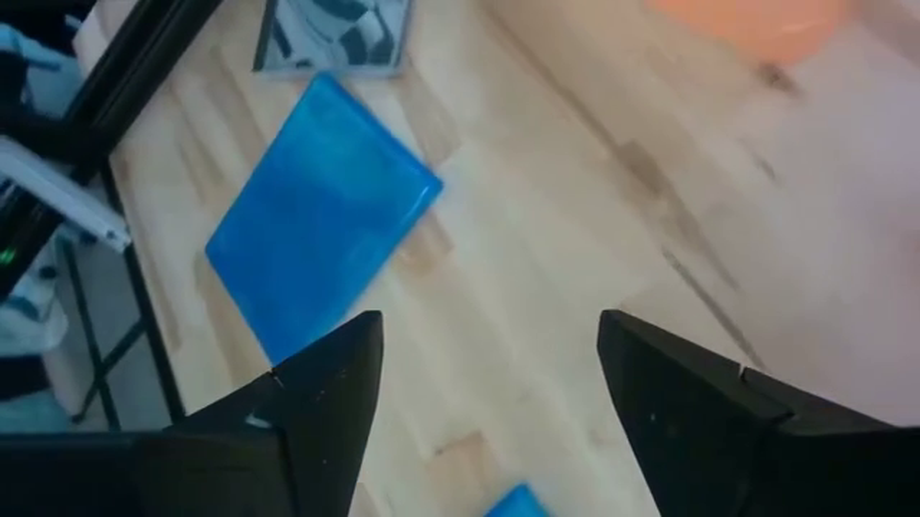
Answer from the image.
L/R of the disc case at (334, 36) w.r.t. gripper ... left
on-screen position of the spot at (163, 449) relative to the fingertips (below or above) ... below
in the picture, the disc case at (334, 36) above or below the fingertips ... above
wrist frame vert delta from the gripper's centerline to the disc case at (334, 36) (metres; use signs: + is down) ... -0.088
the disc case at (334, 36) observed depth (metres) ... 0.332
